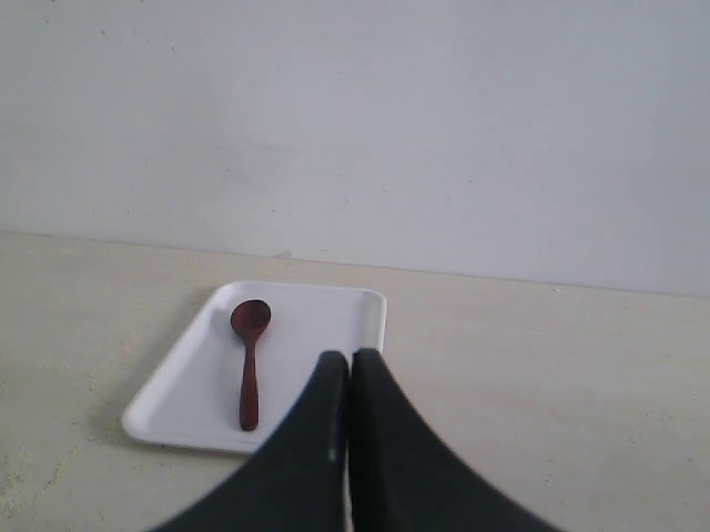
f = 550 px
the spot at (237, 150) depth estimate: 0.68 meters
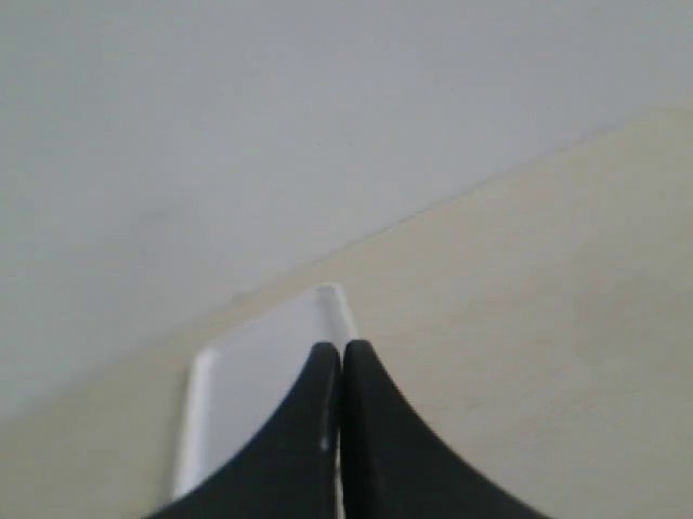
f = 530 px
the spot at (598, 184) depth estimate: 0.56 meters
